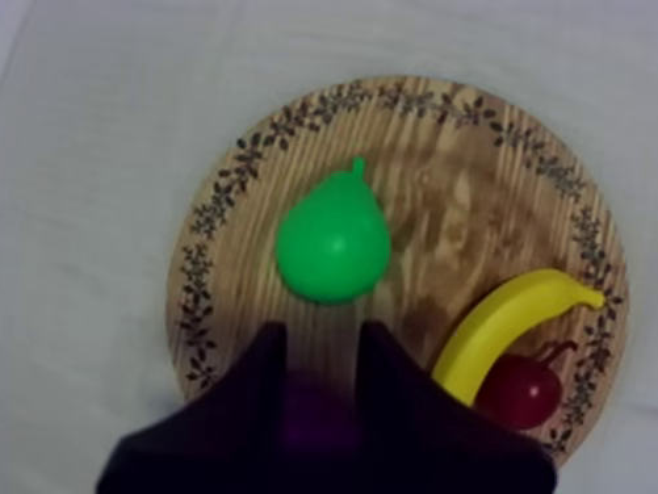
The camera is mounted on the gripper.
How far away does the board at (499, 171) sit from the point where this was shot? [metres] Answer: 0.340 metres.
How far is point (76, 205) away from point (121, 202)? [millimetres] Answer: Best guess: 43 millimetres.
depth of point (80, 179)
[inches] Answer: Somewhere near 14.8 inches.
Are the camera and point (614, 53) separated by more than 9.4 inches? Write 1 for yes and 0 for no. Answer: 1
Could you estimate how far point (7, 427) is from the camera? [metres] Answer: Approximately 0.369 metres.
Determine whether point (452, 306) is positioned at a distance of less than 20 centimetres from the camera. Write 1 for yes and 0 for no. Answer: 0
